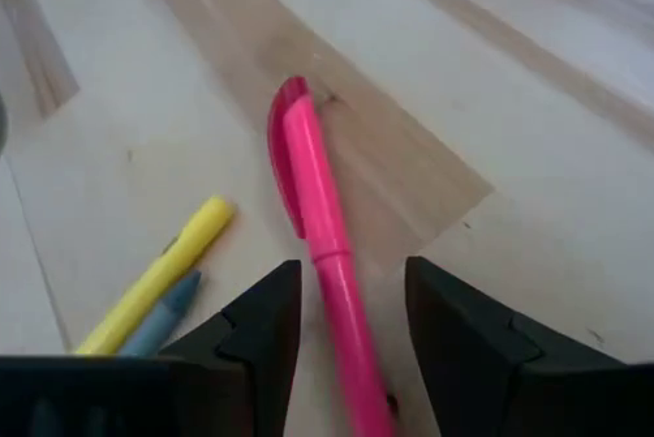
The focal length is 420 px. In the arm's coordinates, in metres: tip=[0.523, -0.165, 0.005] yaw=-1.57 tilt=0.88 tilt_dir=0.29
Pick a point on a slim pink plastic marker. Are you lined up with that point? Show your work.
Slim pink plastic marker: pixel (318, 240)
Where the gripper would land if it went straight down: (355, 280)
Error right in the image ~ -0.009 m
Error up in the image ~ 0.010 m
Image right, in the arm's axes = (cos(yaw), sin(yaw)) = (cos(-1.57), sin(-1.57)) = (0.001, -1.000)
Image up, in the arm's axes = (-sin(yaw), cos(yaw)) = (1.000, 0.001)
Move = error right * image right + error up * image up = -0.009 * (0.001, -1.000) + 0.010 * (1.000, 0.001) = (0.010, 0.009) m
New position = tip + move = (0.523, -0.165) + (0.010, 0.009) = (0.533, -0.156) m
Distance to move = sqrt(0.010**2 + 0.009**2) = 0.013 m
Lined up (within 0.02 m)? 0.013 < 0.02, so yes
